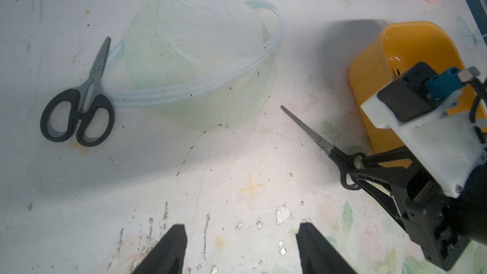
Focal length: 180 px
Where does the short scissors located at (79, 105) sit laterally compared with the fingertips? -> 16.7 cm left.
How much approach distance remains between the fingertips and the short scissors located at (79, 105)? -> Approximately 11.3 cm.
